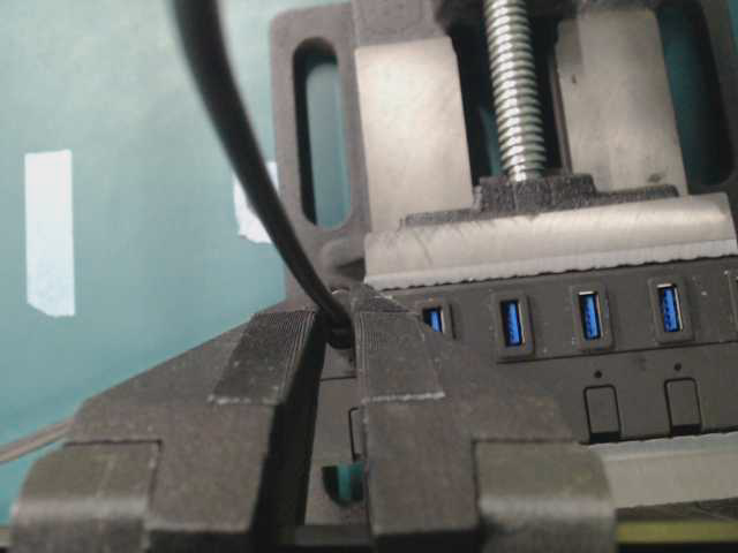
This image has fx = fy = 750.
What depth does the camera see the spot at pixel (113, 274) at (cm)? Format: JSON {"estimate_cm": 27.1}
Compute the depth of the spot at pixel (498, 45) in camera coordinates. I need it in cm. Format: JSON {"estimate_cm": 22.8}
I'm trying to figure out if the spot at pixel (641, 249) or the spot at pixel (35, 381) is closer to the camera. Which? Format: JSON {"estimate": "spot at pixel (641, 249)"}
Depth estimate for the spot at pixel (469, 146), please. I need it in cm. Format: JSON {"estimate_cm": 26.2}
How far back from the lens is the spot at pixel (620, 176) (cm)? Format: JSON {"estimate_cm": 23.1}
